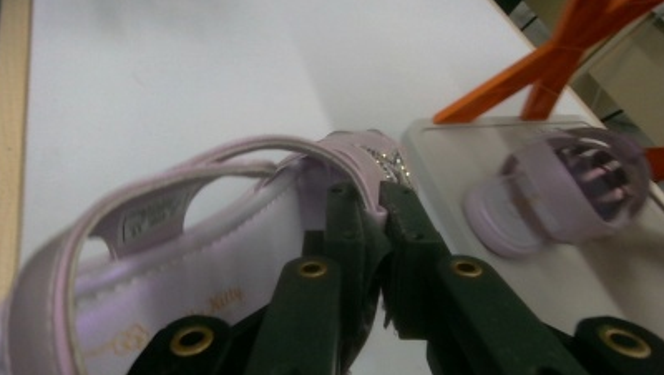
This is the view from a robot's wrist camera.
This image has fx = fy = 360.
Between the spot at pixel x=105, y=360 and the spot at pixel x=487, y=287, the one lying at greater depth is the spot at pixel x=105, y=360.
Between the spot at pixel x=55, y=75 and the spot at pixel x=382, y=78, the one lying at greater depth is the spot at pixel x=382, y=78.
Between the spot at pixel x=586, y=186 and the spot at pixel x=166, y=183, the one lying at greater depth is the spot at pixel x=586, y=186.
